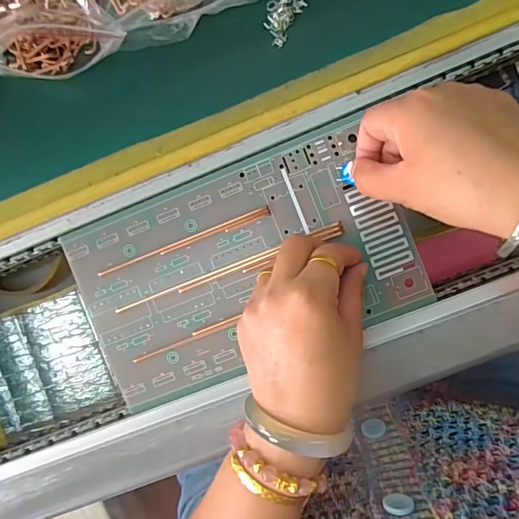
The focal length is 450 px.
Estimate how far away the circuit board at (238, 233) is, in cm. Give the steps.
Endpoints: (93, 332), (401, 209)
True span ~ 22.5 cm
Span in the image = sqrt((401 - 93)**2 + (332 - 209)**2) = 332 px
Depth = focal length * true span / span in the image = 450 * 22.5 / 332 = 30.5 cm
